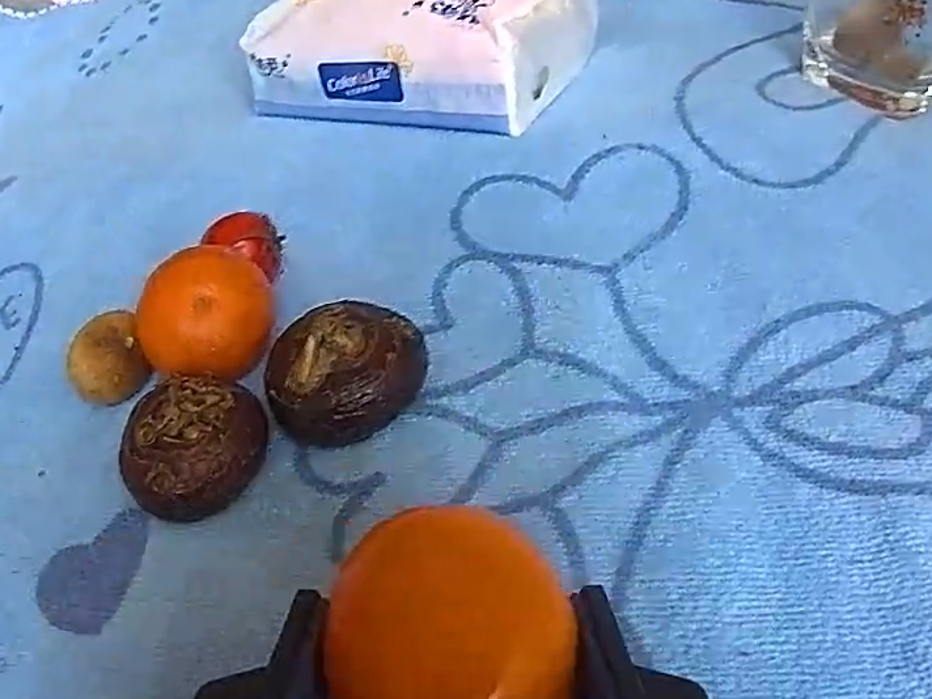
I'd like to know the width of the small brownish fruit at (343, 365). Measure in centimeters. 4.1 centimeters
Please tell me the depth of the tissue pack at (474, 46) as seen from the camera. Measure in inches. 10.2 inches
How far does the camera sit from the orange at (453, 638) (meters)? 0.103 meters
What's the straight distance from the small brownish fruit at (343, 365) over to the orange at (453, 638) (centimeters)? 10.0 centimeters
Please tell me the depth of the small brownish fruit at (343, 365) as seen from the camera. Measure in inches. 7.5 inches
